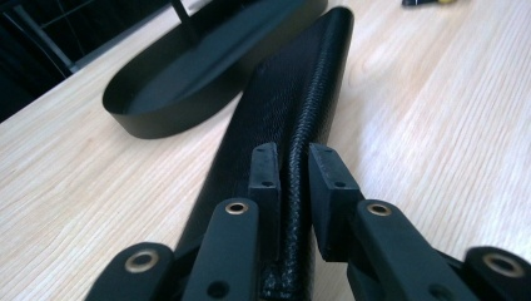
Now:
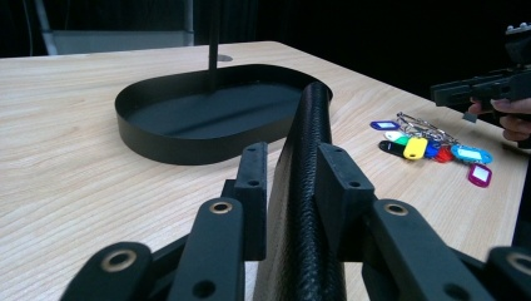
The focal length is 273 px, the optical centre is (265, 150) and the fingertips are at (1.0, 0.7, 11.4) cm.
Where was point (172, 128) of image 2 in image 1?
[169, 98]
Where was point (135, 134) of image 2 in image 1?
[136, 122]
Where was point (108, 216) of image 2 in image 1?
[131, 207]
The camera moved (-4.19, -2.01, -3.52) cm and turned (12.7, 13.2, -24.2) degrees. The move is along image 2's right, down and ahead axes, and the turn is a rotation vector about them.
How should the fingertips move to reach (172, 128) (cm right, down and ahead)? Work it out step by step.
Same point in image 1: (169, 98)
Lens distortion: small
Corrected for the turn = (169, 98) rotated by (-12.7, -13.2, 24.2) degrees = (118, 105)
Parallax in x = 118 - 172 = -54 px
Pixels from centre = 118 - 265 = -147 px
Depth = (focal length · move right - pixels from centre · move ahead) / parallax = (273 · (-4.19) - (-147) · (-3.52)) / (-54) = (-1143.87 - 517.44) / (-54) = -1661.31 / (-54) = 30.8 cm
Right of the camera = (x - centre x) · depth / focal length = (172 - 265) · 30.8 / 273 = -10.5 cm
Down from the camera = (y - centre y) · depth / focal length = (128 - 150) · 30.8 / 273 = -2.5 cm
From the fingertips = (right, down, depth) - fingertips = (-10.5, -2.5, 30.8) - (1.0, 0.7, 11.4) = (-11.5, -3.2, 19.4) cm
Would closing now pinch that exact spot? no
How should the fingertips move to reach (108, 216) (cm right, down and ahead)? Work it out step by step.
Same point in image 1: (131, 207)
Lens distortion: small
Corrected for the turn = (131, 207) rotated by (-12.7, -13.2, 24.2) degrees = (2, 197)
Parallax in x = 2 - 108 = -106 px
Pixels from centre = 2 - 265 = -263 px
Depth = (focal length · move right - pixels from centre · move ahead) / parallax = (273 · (-4.19) - (-263) · (-3.52)) / (-106) = (-1143.87 - 925.76) / (-106) = -2069.63 / (-106) = 19.5 cm
Right of the camera ≈ -11.4 cm
Down from the camera ≈ 4.7 cm
From the fingertips = (right, down, depth) - fingertips = (-11.4, 4.7, 19.5) - (1.0, 0.7, 11.4) = (-12.4, 4.0, 8.1) cm
Would closing now pinch that exact spot? no
